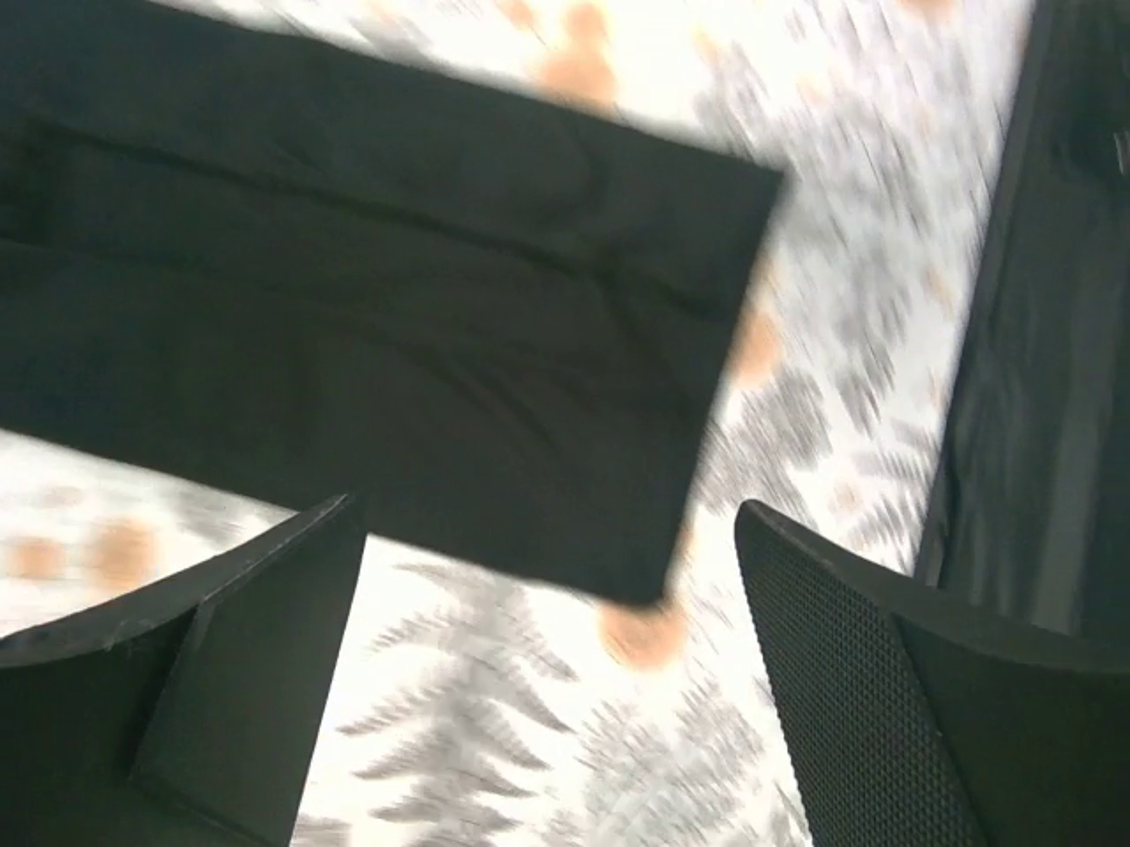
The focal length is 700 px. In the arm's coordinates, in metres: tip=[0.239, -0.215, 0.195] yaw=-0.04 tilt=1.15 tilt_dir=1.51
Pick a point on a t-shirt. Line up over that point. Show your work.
T-shirt: at (355, 337)
Spot straight below the gripper: (531, 571)
Error right in the picture ≈ -0.087 m
Error up in the picture ≈ 0.112 m
Picture right, in the arm's axes = (cos(yaw), sin(yaw)) = (cos(-0.04), sin(-0.04)) = (0.999, -0.040)
Picture up, in the arm's axes = (-sin(yaw), cos(yaw)) = (0.040, 0.999)
Move = error right · picture right + error up · picture up = -0.087 · (0.999, -0.040) + 0.112 · (0.040, 0.999) = (-0.082, 0.115) m
Goal = tip + move = (0.239, -0.215) + (-0.082, 0.115) = (0.157, -0.100) m
Length of the move = √((-0.082)² + 0.115²) = 0.141 m
Lined up before the move (within 0.02 m)? 0.141 ≥ 0.02, so no
